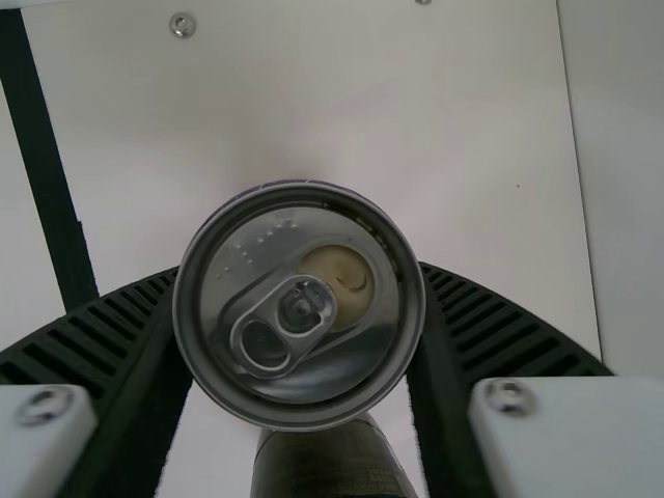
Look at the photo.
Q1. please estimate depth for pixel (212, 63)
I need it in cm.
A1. roughly 22.3 centimetres

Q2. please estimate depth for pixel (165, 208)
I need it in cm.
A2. roughly 22.6 centimetres

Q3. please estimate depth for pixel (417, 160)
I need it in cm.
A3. roughly 24.2 centimetres

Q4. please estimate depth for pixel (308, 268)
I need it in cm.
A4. roughly 9.0 centimetres

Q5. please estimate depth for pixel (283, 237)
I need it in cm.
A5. roughly 9.0 centimetres

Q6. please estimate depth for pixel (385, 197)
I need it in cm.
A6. roughly 24.1 centimetres

